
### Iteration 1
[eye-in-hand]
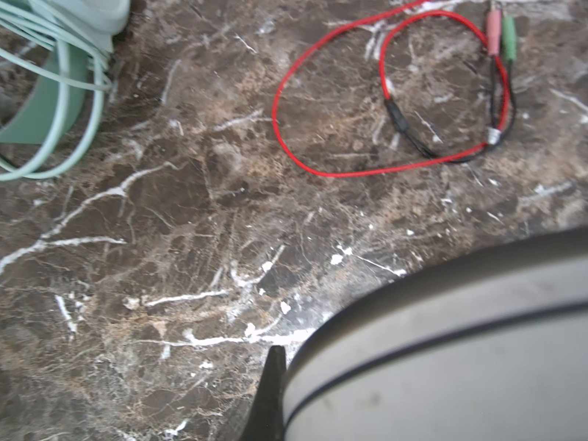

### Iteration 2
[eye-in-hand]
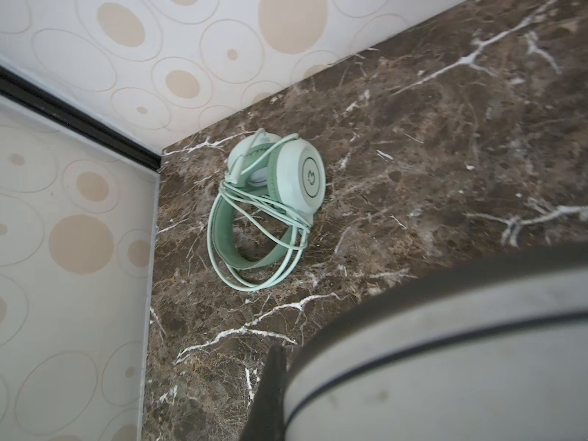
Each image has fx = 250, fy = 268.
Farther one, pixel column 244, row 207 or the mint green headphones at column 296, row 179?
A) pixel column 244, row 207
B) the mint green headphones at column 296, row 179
A

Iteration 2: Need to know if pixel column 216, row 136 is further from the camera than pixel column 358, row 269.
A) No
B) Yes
B

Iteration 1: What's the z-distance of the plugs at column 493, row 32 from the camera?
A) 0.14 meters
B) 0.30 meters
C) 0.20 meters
C

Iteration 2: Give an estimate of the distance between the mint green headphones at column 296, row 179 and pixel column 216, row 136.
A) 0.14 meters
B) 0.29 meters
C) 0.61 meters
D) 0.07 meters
B

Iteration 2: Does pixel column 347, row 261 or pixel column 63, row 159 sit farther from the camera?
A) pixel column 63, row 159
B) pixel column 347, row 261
A

